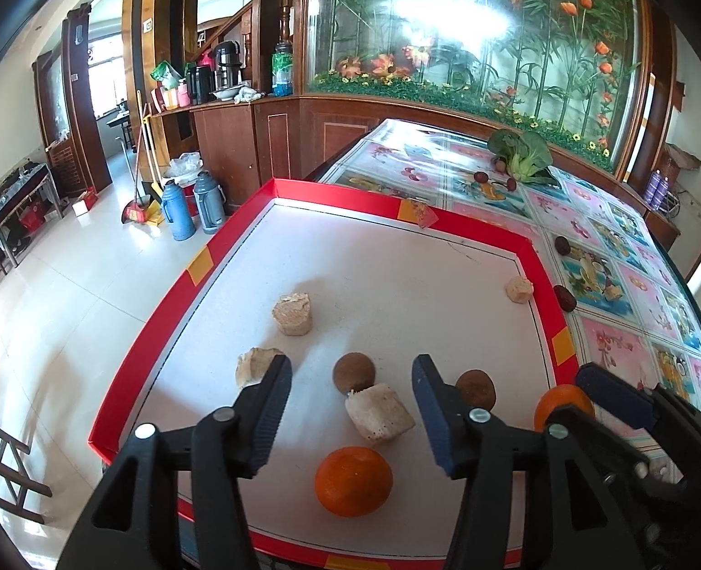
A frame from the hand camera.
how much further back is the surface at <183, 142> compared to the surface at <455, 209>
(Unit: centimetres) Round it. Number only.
121

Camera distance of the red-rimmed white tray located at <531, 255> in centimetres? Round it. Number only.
22

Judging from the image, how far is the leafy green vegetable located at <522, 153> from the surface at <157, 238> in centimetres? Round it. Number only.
184

